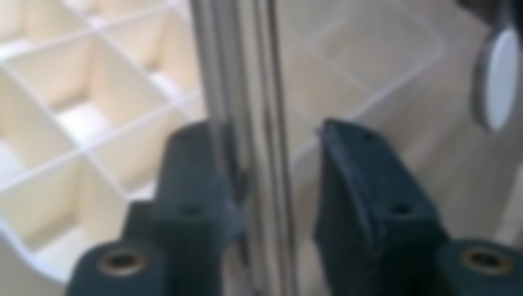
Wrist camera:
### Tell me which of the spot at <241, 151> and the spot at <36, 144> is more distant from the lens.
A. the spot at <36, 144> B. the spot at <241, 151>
A

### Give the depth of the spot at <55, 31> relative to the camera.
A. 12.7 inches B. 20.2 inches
A

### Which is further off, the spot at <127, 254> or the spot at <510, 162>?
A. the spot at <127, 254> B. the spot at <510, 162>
B

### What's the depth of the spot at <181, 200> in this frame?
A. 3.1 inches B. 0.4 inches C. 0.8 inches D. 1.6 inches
A

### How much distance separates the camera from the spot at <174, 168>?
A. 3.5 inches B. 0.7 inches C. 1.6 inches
A

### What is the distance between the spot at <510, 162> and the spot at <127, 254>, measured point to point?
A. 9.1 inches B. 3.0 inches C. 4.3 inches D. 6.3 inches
A

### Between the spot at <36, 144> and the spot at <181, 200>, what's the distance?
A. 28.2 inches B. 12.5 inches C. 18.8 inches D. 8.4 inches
D

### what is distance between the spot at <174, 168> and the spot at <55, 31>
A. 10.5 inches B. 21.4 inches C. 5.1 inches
A

